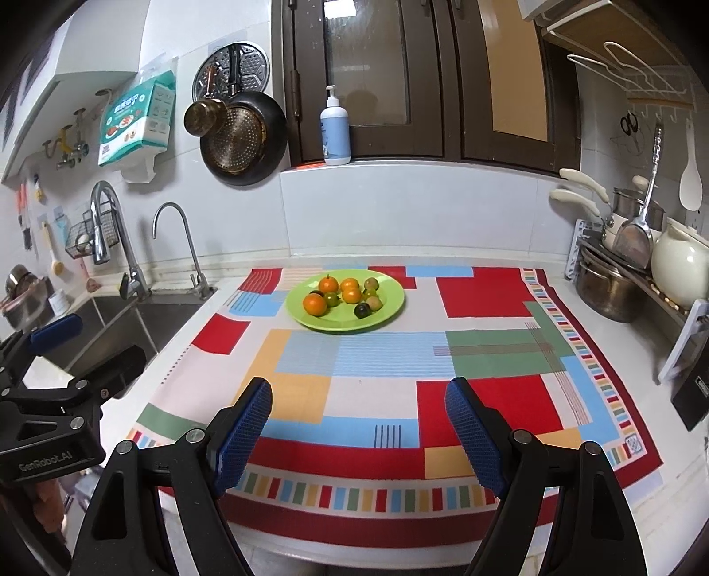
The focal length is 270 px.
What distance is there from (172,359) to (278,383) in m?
0.216

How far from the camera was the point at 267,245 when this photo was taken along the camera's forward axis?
63.2 centimetres

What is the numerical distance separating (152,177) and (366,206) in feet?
1.892

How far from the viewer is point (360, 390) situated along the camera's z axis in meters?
0.334

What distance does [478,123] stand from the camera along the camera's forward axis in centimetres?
48.0

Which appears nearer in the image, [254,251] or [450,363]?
[450,363]

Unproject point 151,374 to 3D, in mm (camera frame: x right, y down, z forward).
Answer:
(-348, 117, 351)

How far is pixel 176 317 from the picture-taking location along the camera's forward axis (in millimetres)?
539

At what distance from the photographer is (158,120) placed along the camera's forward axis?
0.401 meters

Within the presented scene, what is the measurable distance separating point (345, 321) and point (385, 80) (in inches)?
21.75

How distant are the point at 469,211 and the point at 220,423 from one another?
0.597m

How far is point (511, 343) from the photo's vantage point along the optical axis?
38.4 centimetres

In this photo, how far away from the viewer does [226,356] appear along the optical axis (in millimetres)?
395

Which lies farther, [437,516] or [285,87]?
[285,87]

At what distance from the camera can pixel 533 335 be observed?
395 millimetres

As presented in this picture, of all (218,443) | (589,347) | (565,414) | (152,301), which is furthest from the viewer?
(152,301)

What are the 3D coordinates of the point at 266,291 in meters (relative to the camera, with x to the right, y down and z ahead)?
(-0.203, -0.030, 0.579)

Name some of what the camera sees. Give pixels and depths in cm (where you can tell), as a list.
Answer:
- cream jar (678,266)
- colourful checked cloth (368,386): 33.8 cm
- green plate (390,310): 45.3 cm
